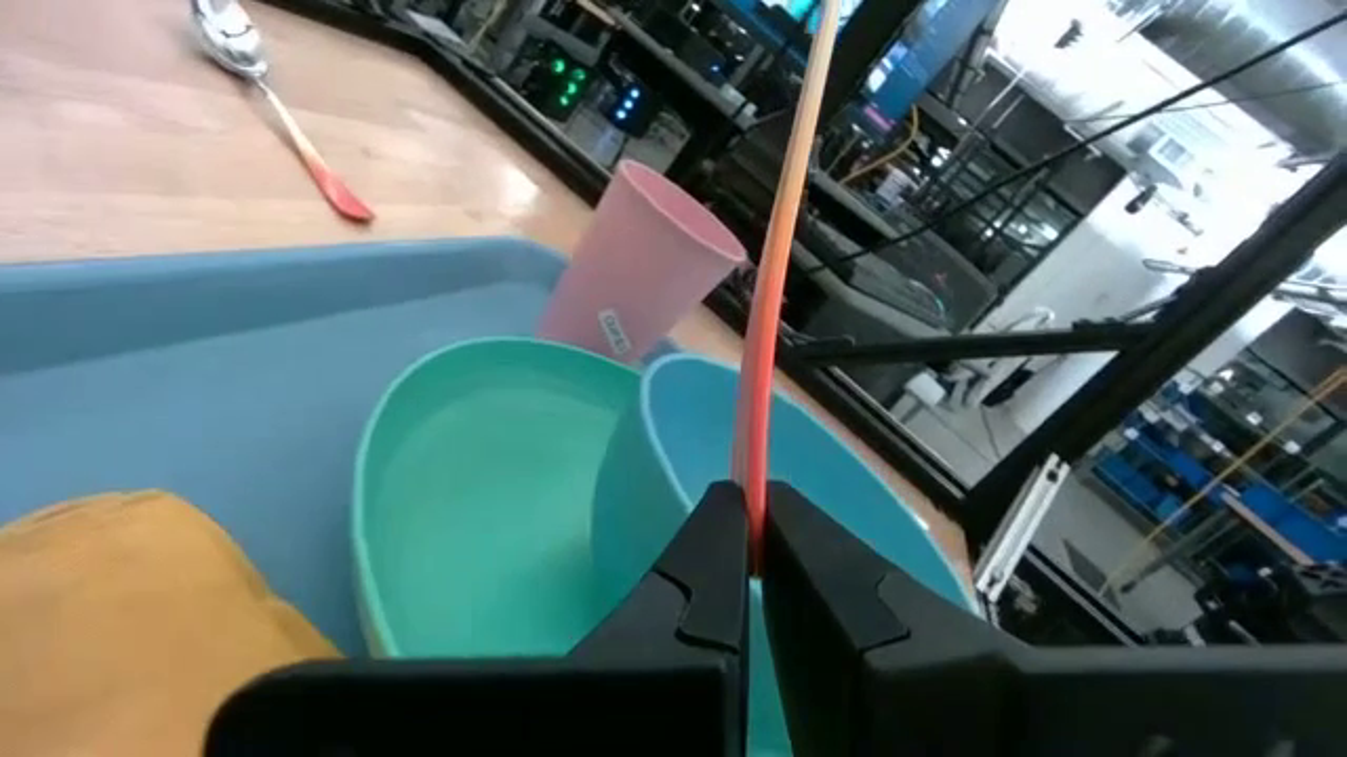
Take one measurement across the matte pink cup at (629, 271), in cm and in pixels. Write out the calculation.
True span ≈ 6.7 cm
Edge pixels: (577, 244), (693, 304)
Span in the image = √((693 - 577)² + (304 - 244)²) = 131 px
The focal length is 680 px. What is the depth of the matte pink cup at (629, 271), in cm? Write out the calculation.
Distance from the camera = focal length · true span / span in the image = 680 · 6.7 / 131 = 34.8 cm
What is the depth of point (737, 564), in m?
0.076
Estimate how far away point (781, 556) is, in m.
0.083
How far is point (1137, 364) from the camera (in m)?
0.589
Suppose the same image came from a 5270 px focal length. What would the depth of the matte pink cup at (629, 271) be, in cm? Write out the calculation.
Distance from the camera = focal length · true span / span in the image = 5270 · 6.7 / 131 = 269.5 cm
